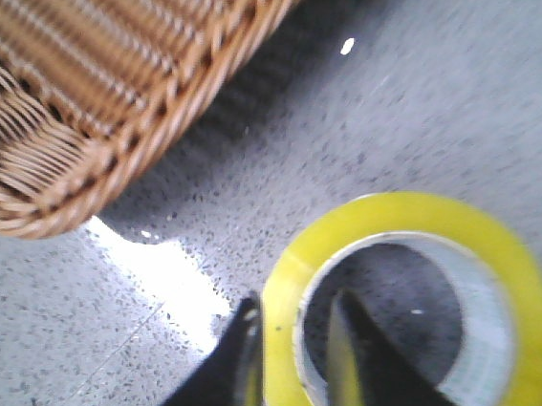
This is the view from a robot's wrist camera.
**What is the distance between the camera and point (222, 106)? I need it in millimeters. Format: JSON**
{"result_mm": 231}

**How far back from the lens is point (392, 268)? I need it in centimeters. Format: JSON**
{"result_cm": 21.7}

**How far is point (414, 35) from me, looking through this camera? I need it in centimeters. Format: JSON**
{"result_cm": 22.7}

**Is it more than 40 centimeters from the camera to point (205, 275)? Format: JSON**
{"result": false}

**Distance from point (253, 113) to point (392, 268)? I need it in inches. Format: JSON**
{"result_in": 3.9}

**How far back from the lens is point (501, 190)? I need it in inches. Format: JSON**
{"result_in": 8.5}

